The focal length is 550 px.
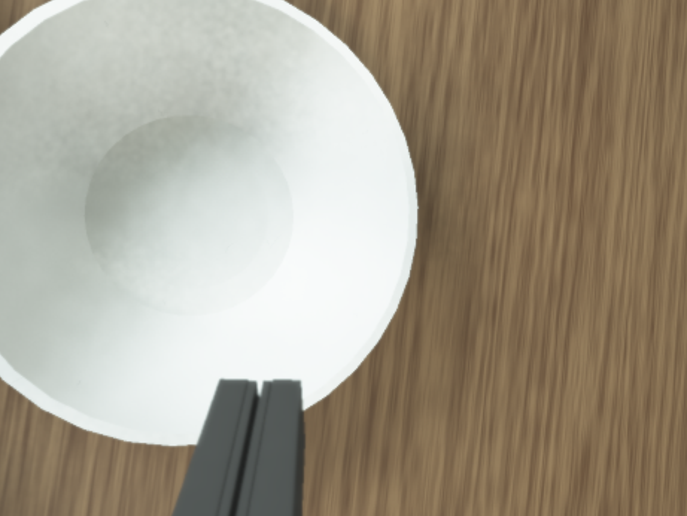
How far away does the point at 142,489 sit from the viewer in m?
0.183

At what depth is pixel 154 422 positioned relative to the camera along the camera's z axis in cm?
14.7

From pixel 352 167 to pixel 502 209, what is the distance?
0.082 metres

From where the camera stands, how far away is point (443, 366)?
222 mm

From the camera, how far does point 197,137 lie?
182 mm

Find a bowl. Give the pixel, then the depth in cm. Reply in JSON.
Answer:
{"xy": [169, 203], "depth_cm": 18.0}

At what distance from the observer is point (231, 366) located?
0.570 feet

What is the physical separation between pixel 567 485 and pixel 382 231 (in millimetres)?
155

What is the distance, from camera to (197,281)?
184 mm

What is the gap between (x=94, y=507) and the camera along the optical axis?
179 millimetres

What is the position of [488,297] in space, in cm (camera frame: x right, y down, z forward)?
(6.1, 1.6, 22.9)

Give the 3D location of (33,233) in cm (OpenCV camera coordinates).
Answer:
(-8.7, -0.7, 15.7)

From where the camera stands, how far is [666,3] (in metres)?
0.263

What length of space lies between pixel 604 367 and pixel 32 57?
250 mm
